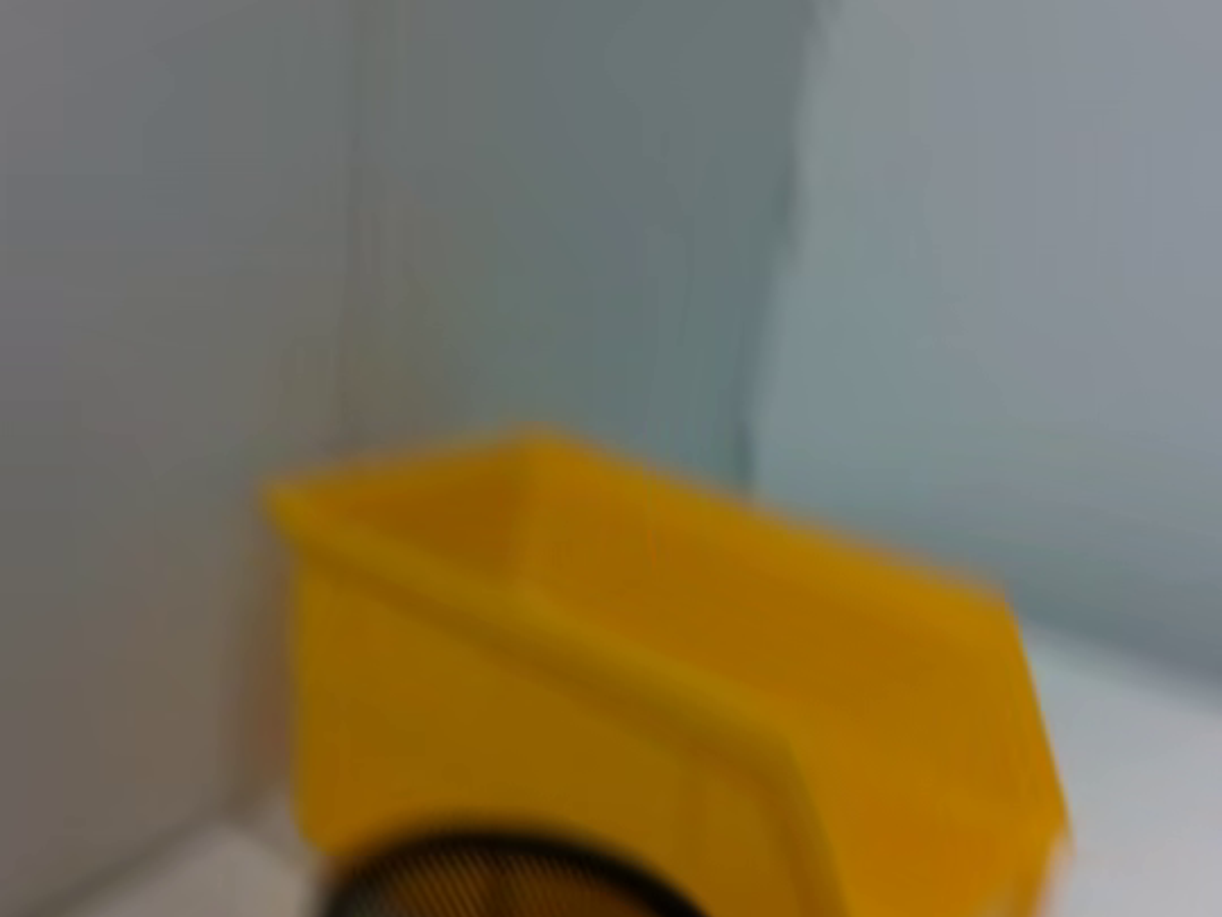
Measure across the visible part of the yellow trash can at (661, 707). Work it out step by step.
Physical span ≈ 24.3 cm
Edge pixels: (295, 601), (1064, 825)
Span in pixels = sqrt((1064 - 295)^2 + (825 - 601)^2) = 801 px
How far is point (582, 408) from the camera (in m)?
0.637
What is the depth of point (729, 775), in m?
0.333
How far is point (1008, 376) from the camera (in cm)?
76.6
